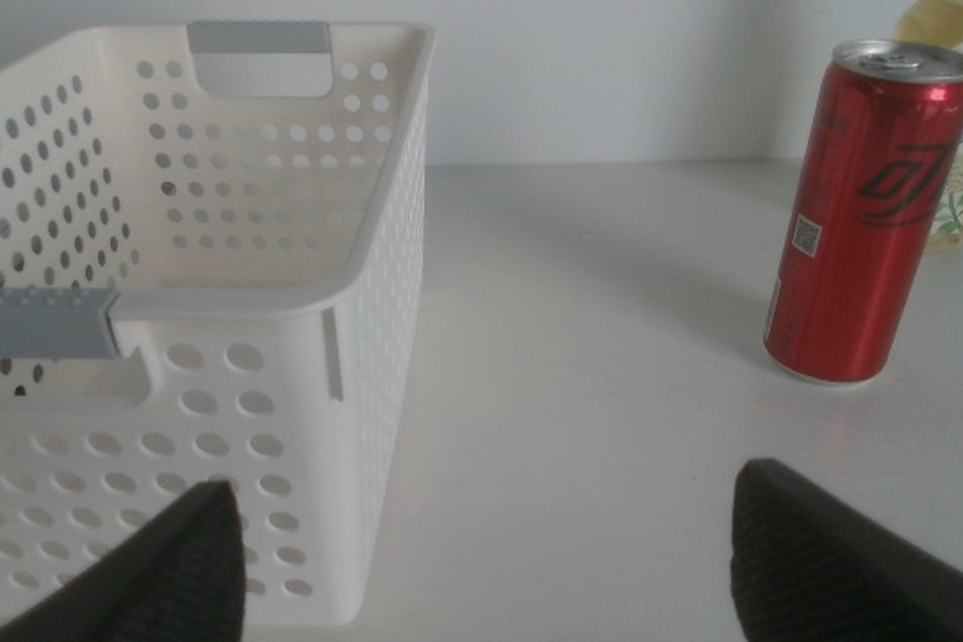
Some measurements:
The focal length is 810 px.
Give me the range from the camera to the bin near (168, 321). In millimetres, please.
~185mm
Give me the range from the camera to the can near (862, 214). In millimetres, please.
~329mm
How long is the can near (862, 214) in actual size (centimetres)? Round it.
~15cm
